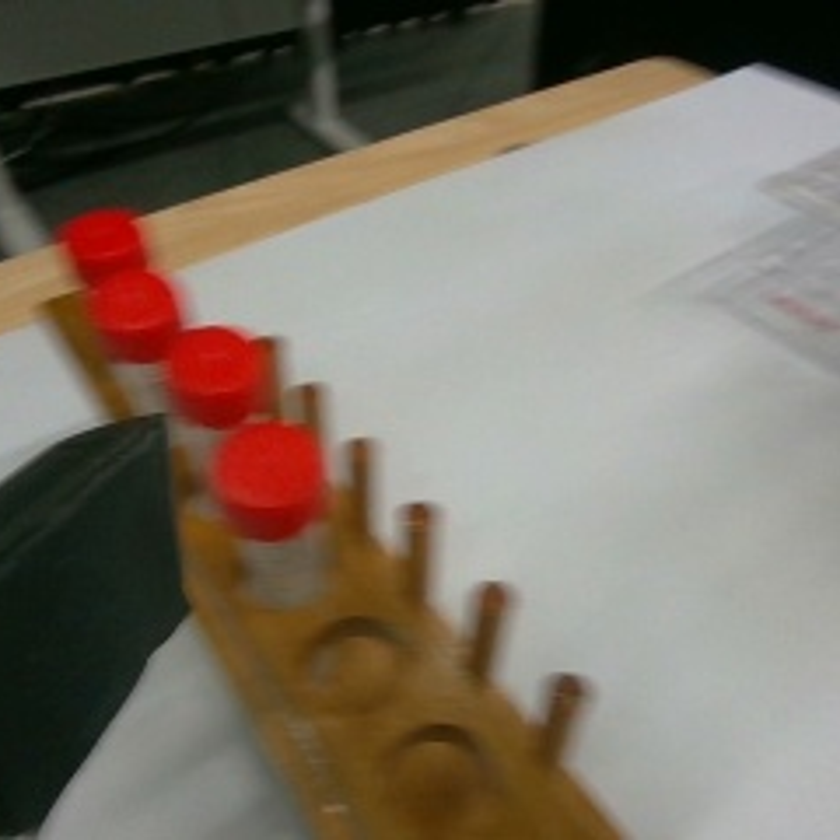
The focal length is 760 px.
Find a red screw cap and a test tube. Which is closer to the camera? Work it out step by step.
Red screw cap: pixel (134, 302), depth: about 16.8 cm
Test tube: pixel (267, 481), depth: about 13.7 cm
Depths: 13.7 < 16.8
Answer: test tube
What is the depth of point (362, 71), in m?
2.171
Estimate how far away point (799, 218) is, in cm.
46.7
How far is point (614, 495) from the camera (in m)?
0.308
